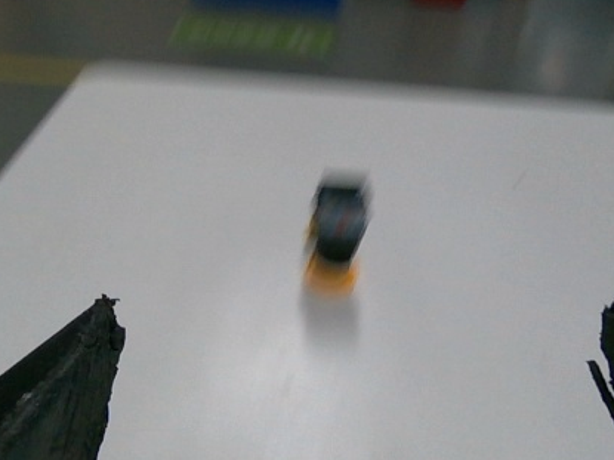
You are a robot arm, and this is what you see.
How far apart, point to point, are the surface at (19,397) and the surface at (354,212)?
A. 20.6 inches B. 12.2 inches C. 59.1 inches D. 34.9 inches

B. 12.2 inches

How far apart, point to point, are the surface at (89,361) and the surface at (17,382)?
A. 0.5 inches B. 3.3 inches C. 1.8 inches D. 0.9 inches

A. 0.5 inches

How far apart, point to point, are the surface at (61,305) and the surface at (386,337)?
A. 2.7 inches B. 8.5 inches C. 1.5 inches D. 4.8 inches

B. 8.5 inches

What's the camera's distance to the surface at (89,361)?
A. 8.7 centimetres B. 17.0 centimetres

A. 8.7 centimetres

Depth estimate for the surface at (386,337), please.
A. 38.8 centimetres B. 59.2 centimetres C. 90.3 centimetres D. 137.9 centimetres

A. 38.8 centimetres

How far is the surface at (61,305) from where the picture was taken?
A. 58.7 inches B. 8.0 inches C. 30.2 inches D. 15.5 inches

D. 15.5 inches

